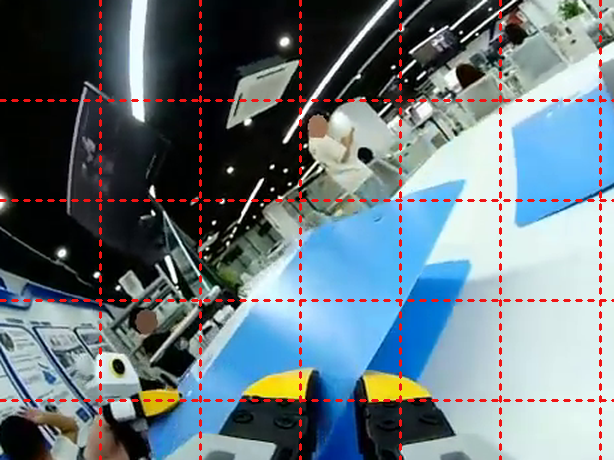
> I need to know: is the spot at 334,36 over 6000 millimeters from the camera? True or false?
false
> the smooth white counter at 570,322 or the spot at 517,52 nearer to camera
the smooth white counter at 570,322
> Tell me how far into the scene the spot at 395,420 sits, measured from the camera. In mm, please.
roughly 70 millimeters
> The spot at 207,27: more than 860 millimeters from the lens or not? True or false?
true
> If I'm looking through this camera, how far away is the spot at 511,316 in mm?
roughly 137 millimeters
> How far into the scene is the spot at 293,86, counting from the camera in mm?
roughly 4035 millimeters
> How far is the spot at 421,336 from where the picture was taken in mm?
roughly 195 millimeters
